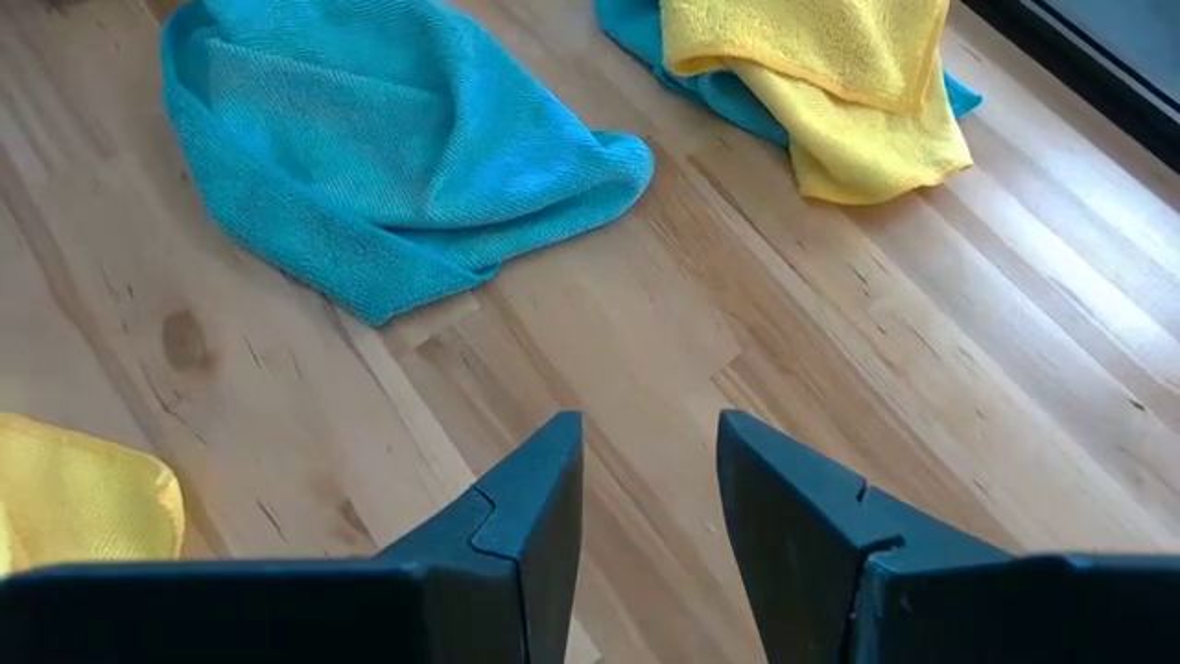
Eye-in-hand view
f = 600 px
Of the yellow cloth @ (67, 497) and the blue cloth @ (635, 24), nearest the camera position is the yellow cloth.
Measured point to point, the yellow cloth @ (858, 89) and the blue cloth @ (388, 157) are 0.23m apart.
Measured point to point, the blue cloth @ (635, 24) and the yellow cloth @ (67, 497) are 0.33m apart.
